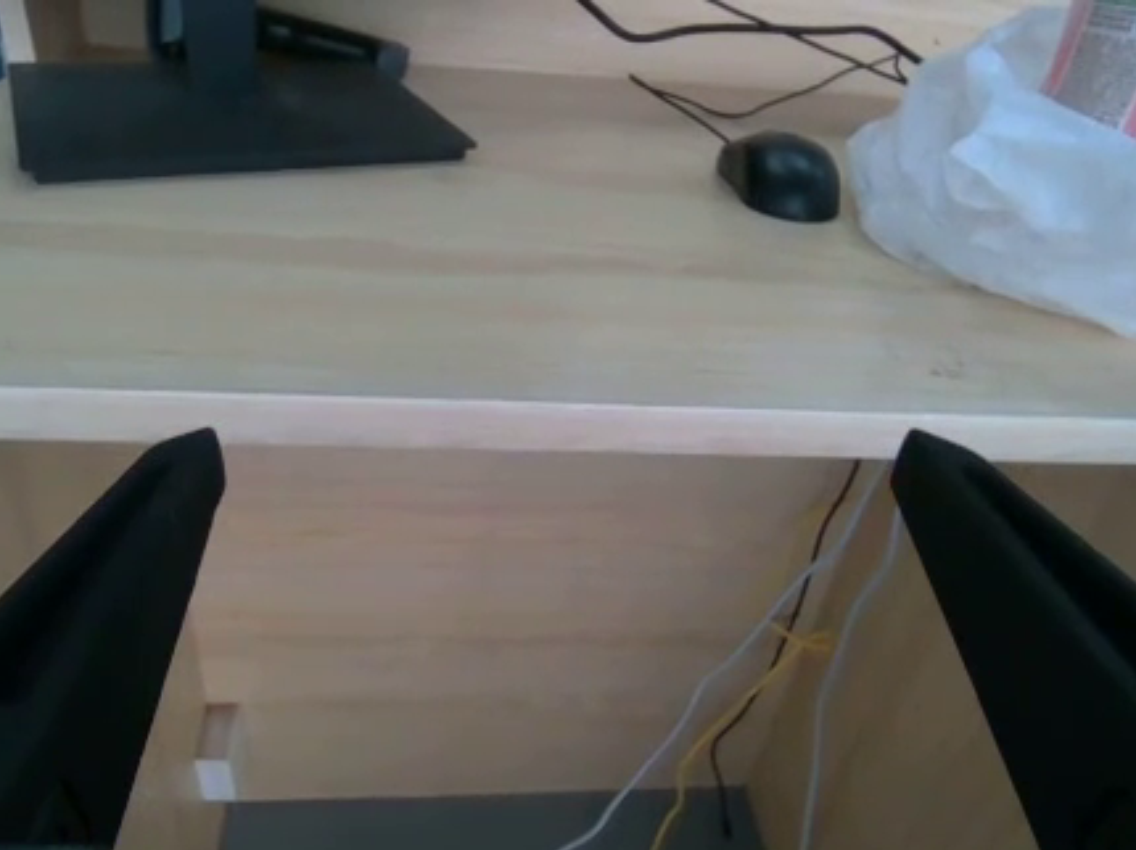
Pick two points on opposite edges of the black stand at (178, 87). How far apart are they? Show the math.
Physical span ≈ 22.5 cm
Edge pixels: (11, 97), (402, 75)
Span in pixels = √((402 − 11)² + (97 − 75)²) = 392 px
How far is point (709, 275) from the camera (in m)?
0.37
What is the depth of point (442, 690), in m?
1.06
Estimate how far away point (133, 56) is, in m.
0.60
